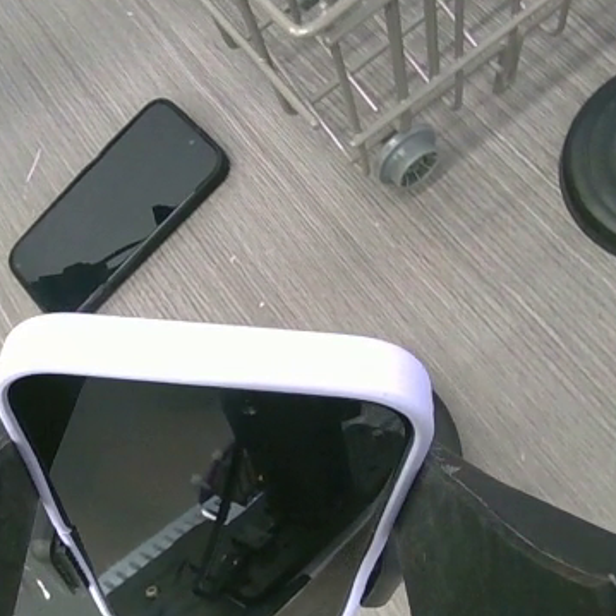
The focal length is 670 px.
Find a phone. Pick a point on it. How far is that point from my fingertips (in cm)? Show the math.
Where the fingertips would meet: pixel (213, 439), depth: about 14.9 cm
Phone: pixel (163, 165), depth: about 41.5 cm
Forward = object depth - fingertip depth = 41.5 - 14.9 = 26.6 cm
Right of the fingertips: about -3.5 cm
Down from the fingertips: about -13.7 cm
Total distance = sqrt(forward^2 + right^2 + down^2) = sqrt(26.6^2 + (-3.5)^2 + (-13.7)^2) = 30.1 cm
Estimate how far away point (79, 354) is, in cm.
10.7
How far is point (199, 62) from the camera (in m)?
0.43
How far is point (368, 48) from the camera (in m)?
0.40
